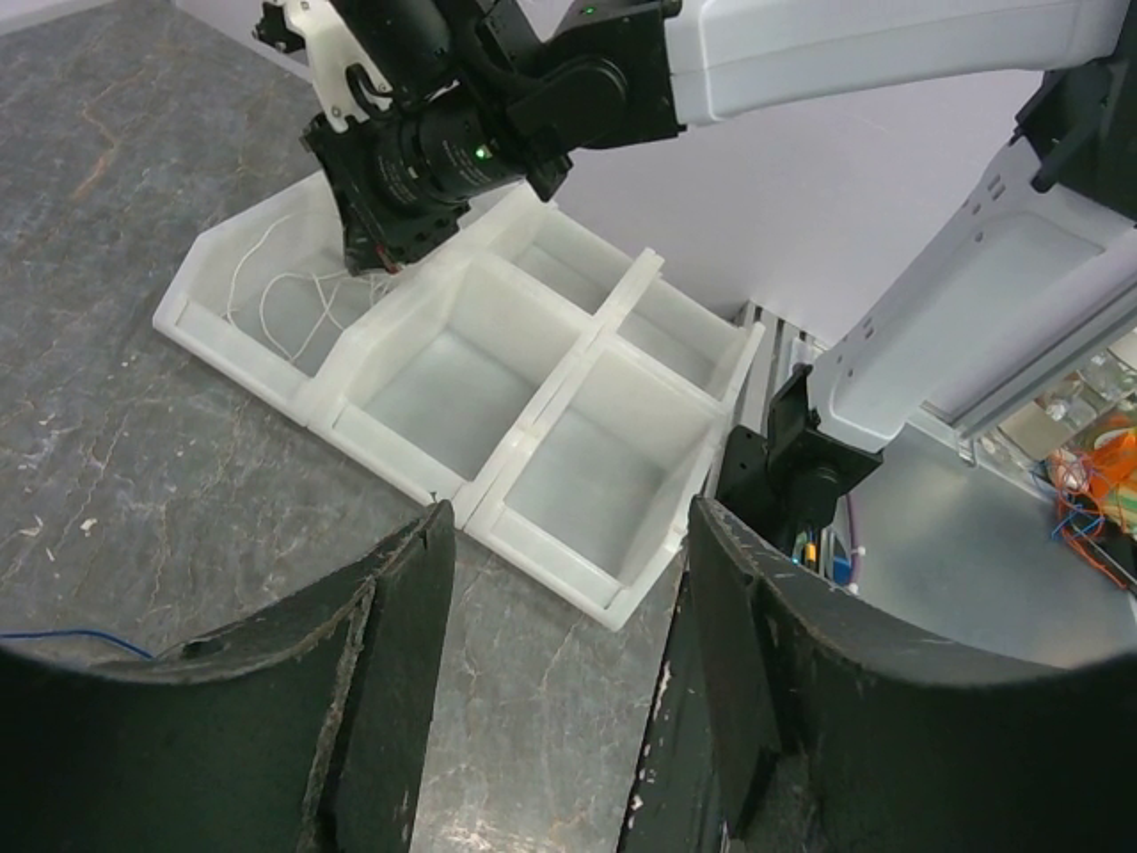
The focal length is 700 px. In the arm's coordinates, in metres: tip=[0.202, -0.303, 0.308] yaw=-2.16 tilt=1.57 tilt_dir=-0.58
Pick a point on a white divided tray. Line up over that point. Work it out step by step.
White divided tray: at (558, 452)
Going straight down, the gripper lands at: (374, 811)
Gap right in the picture ≈ 0.095 m
Gap up in the picture ≈ 0.262 m
Picture right, in the arm's axes = (cos(yaw), sin(yaw)) = (cos(-2.16), sin(-2.16)) = (-0.556, -0.831)
Picture up, in the arm's axes = (-sin(yaw), cos(yaw)) = (0.831, -0.556)
Move = gap right * picture right + gap up * picture up = 0.095 * (-0.556, -0.831) + 0.262 * (0.831, -0.556) = (0.165, -0.225) m
Goal = tip + move = (0.202, -0.303) + (0.165, -0.225) = (0.367, -0.528) m
Distance to move = sqrt(0.165^2 + (-0.225)^2) = 0.279 m
Lined up already (within 0.02 m)? 0.279 >= 0.02, so no
